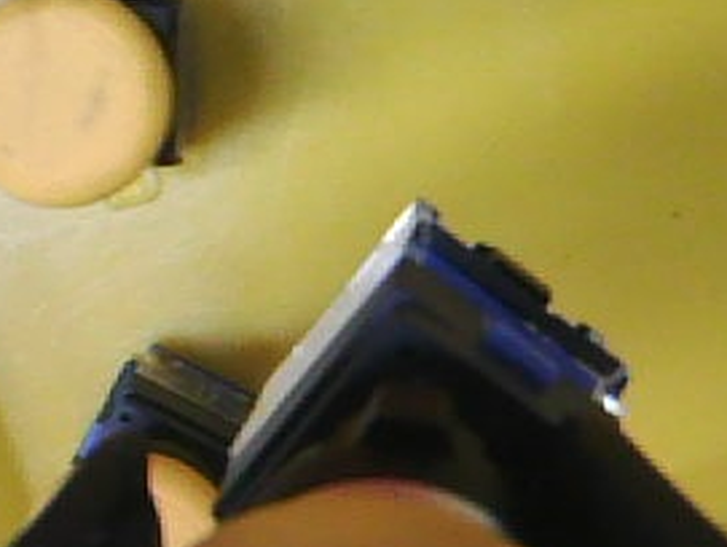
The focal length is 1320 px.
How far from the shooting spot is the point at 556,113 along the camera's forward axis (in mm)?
294

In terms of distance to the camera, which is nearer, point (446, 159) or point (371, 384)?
point (371, 384)

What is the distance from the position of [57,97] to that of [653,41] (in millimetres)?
138

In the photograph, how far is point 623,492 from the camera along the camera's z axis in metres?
0.099

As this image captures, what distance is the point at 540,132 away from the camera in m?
0.294

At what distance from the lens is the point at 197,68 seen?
11.46 inches

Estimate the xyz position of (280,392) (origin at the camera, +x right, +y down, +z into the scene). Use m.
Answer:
(-0.009, 0.013, 0.143)

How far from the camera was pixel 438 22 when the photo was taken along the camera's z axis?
290mm

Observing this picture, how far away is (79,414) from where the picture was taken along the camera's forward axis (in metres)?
0.305

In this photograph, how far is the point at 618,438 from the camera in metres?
0.110

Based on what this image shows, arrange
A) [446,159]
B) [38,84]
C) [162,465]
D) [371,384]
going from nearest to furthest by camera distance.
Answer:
[371,384] < [38,84] < [162,465] < [446,159]

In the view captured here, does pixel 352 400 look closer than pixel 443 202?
Yes

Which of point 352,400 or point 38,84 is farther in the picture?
point 38,84

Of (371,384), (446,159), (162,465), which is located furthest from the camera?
(446,159)

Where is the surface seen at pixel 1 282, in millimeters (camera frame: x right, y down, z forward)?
(-82, 2, 300)

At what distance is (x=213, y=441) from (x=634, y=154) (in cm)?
11.2

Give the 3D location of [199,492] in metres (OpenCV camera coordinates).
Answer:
(-0.030, 0.039, 0.242)

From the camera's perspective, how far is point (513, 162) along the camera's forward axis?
0.970 ft

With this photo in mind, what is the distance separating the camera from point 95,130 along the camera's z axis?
221mm

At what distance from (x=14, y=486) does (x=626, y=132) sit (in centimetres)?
16.0

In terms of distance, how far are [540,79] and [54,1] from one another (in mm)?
118

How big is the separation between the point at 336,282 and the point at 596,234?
0.196 feet

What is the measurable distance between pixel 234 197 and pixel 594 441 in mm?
196
